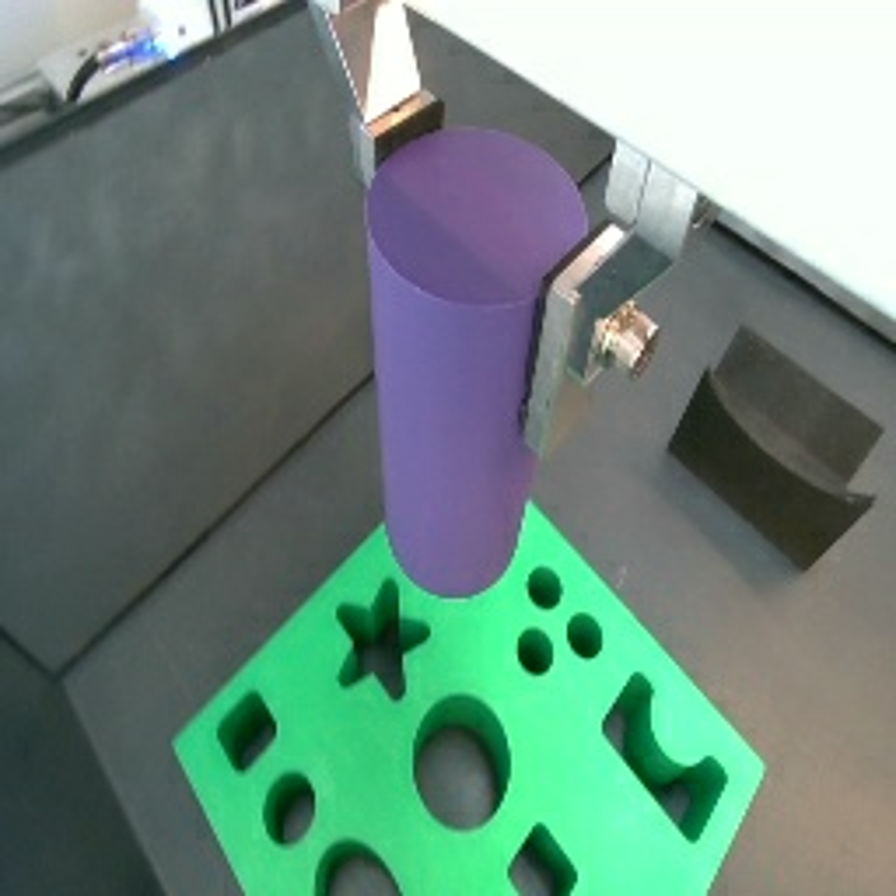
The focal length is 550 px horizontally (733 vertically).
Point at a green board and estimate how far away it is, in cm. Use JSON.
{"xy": [607, 768], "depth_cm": 29.5}
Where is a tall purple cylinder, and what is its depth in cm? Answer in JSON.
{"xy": [463, 229], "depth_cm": 12.5}
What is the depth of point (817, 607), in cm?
39.2
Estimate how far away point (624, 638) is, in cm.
32.6
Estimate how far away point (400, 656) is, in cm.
36.6
